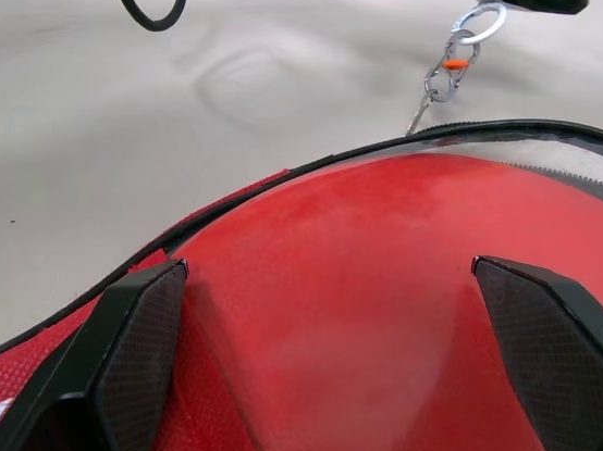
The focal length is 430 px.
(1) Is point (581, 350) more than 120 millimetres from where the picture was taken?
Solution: no
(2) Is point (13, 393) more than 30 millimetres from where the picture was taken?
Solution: yes
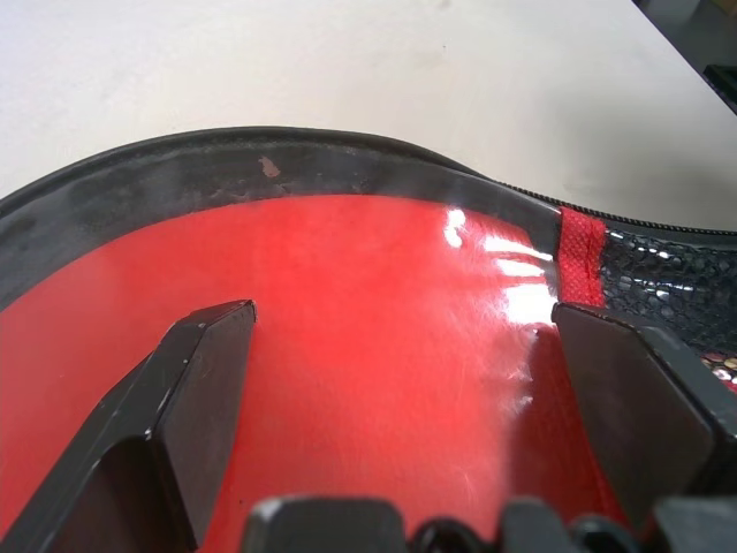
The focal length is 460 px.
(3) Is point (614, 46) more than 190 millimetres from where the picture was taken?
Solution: yes
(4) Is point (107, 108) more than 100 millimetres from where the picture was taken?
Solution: yes
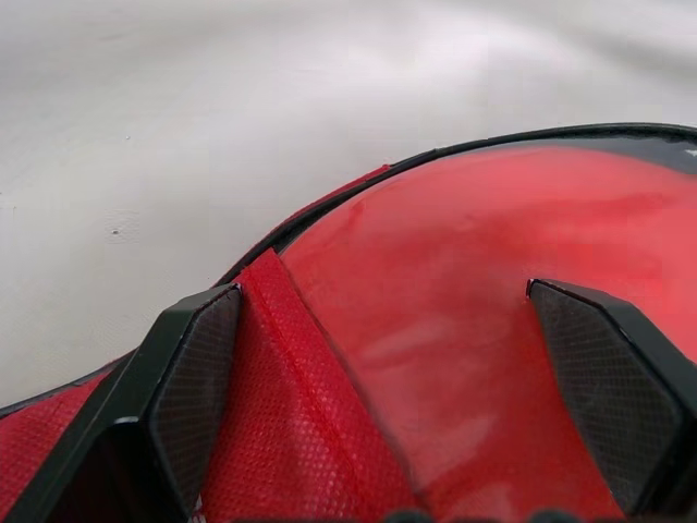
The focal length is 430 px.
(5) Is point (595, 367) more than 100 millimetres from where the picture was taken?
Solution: no
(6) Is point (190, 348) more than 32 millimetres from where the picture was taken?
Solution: yes
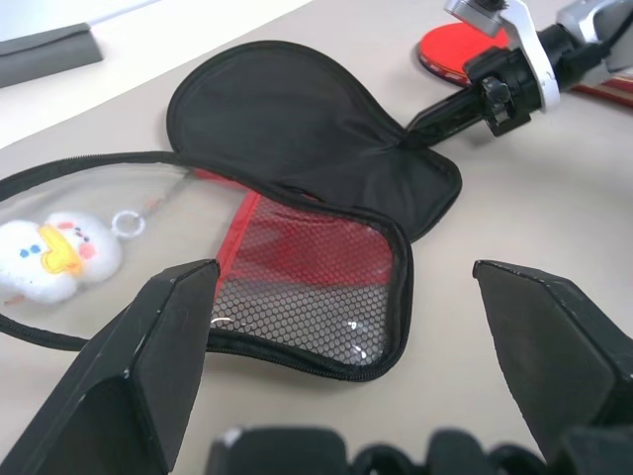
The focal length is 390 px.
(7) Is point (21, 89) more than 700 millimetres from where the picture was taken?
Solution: no
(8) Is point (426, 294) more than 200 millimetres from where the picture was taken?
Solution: yes
